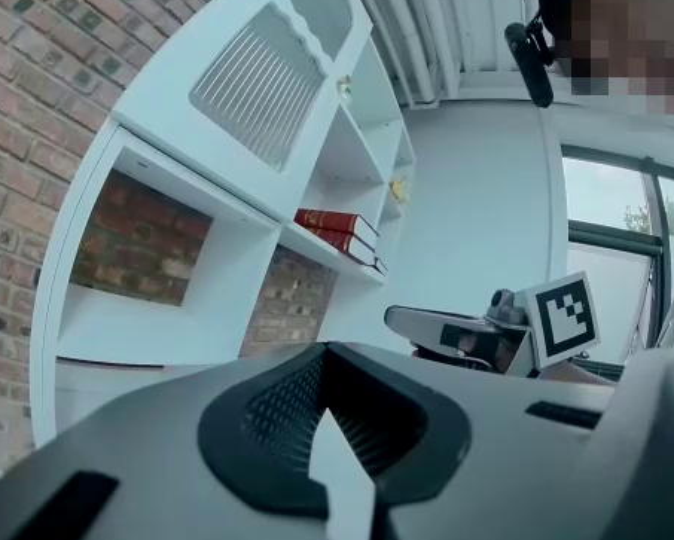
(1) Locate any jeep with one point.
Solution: Not in the image.
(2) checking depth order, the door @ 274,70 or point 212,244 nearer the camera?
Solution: The door @ 274,70.
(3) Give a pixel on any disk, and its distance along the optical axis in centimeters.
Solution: Not visible.
